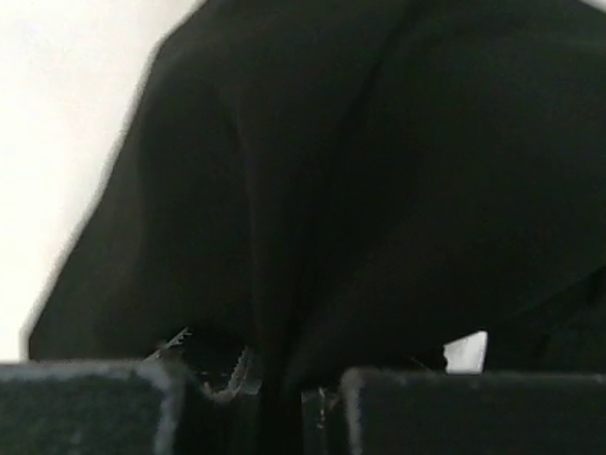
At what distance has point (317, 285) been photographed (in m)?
0.102

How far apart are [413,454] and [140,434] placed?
1.5 centimetres

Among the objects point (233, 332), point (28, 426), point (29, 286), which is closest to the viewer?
point (28, 426)

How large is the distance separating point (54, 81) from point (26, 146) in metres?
0.041

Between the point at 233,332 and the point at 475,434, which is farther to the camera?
the point at 233,332

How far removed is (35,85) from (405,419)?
0.359m

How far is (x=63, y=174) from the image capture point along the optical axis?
12.73 inches

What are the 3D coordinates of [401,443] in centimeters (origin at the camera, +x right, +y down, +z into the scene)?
(0.5, 1.2, 3.2)

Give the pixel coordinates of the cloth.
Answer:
(436, 149)

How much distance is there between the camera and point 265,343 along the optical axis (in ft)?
0.301

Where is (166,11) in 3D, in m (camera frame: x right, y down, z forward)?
(-0.075, -0.119, 0.317)

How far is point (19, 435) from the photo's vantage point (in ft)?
0.104

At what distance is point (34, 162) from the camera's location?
330 millimetres

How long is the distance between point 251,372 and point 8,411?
0.047 m

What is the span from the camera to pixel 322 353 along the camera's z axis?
0.084 metres

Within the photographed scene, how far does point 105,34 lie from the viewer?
0.328 m

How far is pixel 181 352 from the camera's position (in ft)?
0.278

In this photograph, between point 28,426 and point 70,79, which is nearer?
point 28,426
